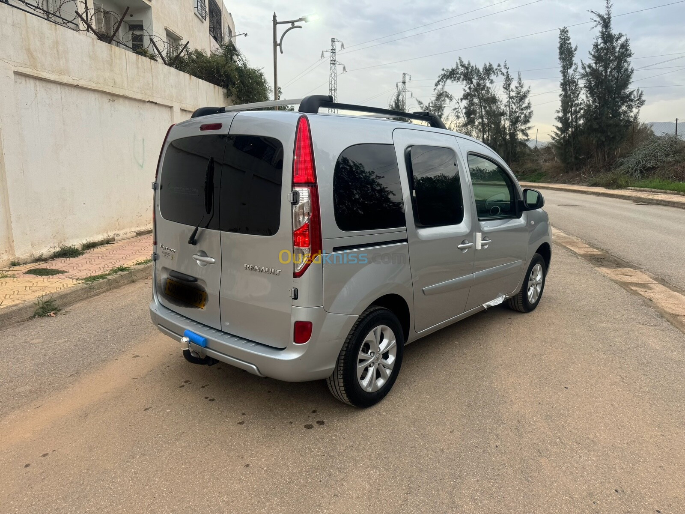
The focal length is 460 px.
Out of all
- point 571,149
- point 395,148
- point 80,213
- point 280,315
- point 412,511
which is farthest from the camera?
point 571,149

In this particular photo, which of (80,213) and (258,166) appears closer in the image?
(258,166)

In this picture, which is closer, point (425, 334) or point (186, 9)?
point (425, 334)

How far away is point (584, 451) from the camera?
2725 mm

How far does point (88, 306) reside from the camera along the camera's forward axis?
5.52 metres

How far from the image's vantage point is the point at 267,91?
53.7 feet

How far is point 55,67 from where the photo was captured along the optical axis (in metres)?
7.34

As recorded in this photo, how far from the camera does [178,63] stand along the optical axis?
40.7 feet

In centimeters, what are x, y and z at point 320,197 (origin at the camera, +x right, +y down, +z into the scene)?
(-13, -34, 266)

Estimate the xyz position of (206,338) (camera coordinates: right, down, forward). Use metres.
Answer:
(-0.89, 0.53, 3.03)

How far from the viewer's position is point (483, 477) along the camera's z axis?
8.19 ft

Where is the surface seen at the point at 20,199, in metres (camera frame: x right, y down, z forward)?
(-4.76, -0.84, 6.83)

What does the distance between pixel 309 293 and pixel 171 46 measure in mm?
11977

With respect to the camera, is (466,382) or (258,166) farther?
(466,382)

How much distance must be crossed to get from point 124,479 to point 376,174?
2.28 metres

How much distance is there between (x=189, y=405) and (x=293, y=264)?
136 cm

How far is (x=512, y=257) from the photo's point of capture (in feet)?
15.0

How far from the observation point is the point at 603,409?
3182mm

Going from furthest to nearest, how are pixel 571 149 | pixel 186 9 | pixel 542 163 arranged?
pixel 542 163 → pixel 571 149 → pixel 186 9

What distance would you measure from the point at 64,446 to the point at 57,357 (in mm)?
1606

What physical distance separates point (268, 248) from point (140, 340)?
2.41 m

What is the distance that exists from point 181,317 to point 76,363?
4.39 ft

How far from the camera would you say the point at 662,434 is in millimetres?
2889
